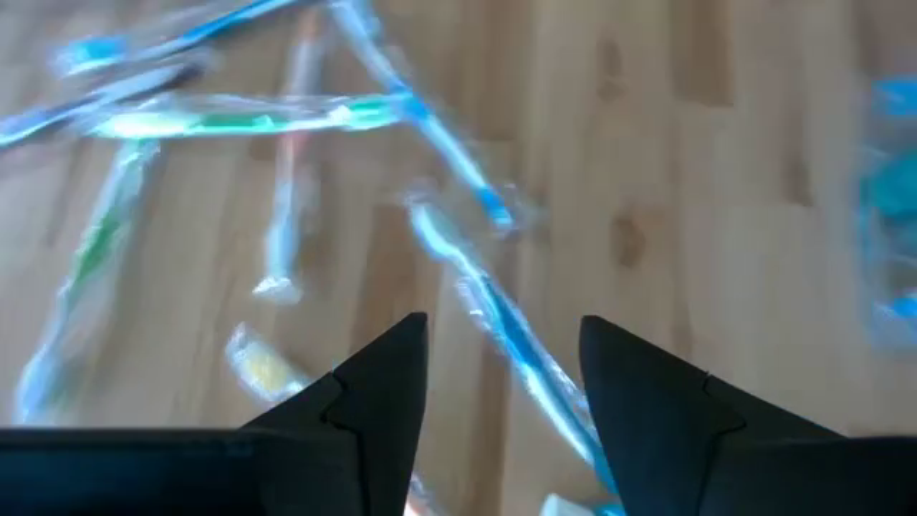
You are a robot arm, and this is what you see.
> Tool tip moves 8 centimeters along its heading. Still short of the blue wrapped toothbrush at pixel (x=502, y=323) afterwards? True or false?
True
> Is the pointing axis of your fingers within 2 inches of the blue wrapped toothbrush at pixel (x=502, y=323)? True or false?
False
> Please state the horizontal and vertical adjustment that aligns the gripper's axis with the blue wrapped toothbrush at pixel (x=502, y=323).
Right by 1.2 centimeters and down by 6.4 centimeters
